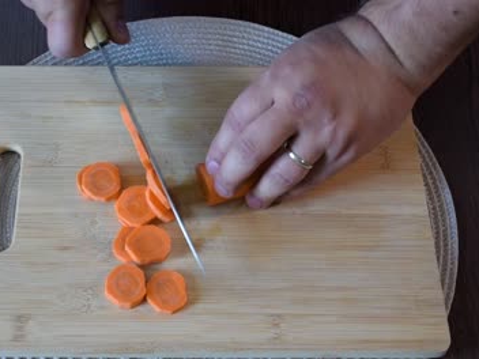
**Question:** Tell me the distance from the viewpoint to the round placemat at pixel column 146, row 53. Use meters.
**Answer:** 0.780

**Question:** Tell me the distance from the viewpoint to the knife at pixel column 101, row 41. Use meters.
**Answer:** 0.687

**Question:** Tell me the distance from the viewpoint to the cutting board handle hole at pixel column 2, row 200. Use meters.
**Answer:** 0.718

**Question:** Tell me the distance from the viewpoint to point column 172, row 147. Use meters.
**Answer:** 0.724

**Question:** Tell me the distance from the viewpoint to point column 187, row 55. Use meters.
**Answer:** 0.780

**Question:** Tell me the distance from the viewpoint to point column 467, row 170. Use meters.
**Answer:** 0.764

